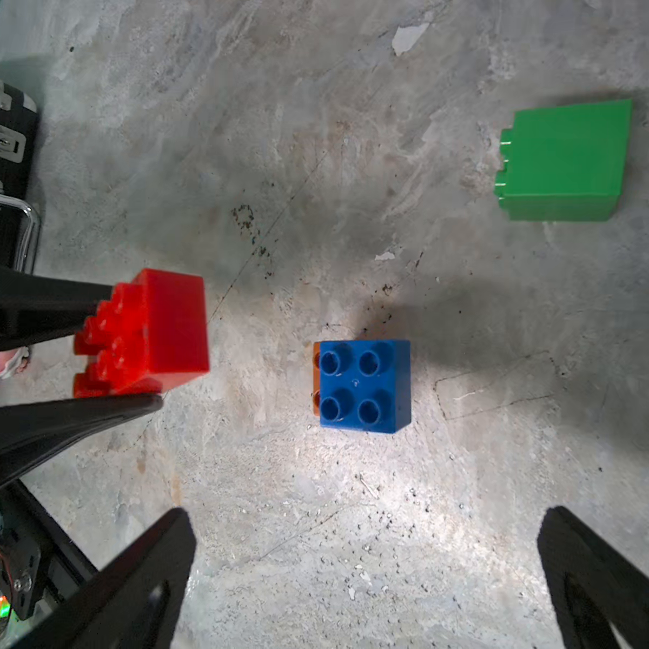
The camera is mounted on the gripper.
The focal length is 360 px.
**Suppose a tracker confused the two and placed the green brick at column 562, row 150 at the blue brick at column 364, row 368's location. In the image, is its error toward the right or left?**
left

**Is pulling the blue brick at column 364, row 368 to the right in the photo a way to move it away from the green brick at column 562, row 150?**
no

